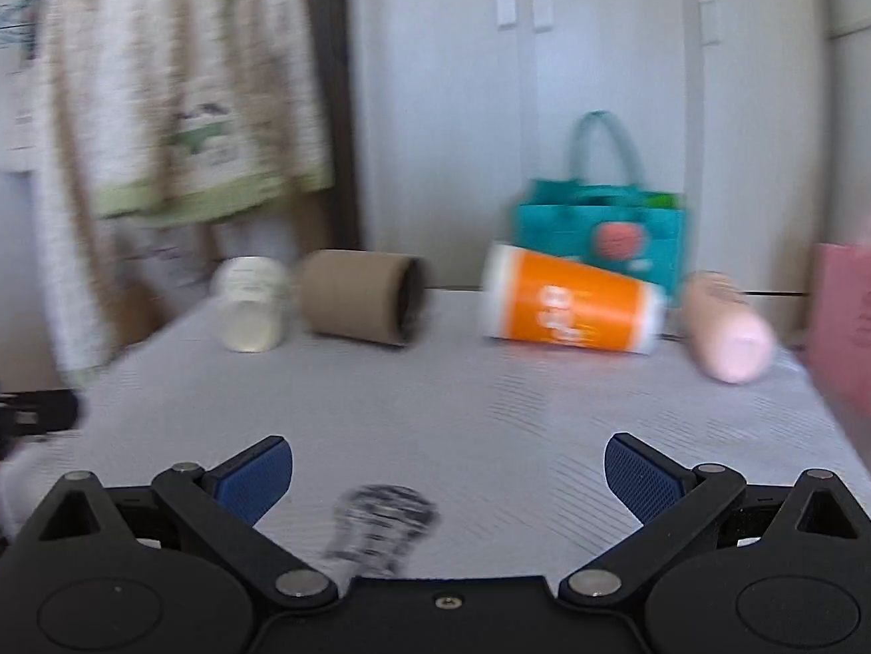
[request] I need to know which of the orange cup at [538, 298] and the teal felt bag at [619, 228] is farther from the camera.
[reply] The teal felt bag
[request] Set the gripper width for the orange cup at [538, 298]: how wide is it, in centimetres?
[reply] 6.6 centimetres
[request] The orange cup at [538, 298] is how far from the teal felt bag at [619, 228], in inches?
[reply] 18.3 inches
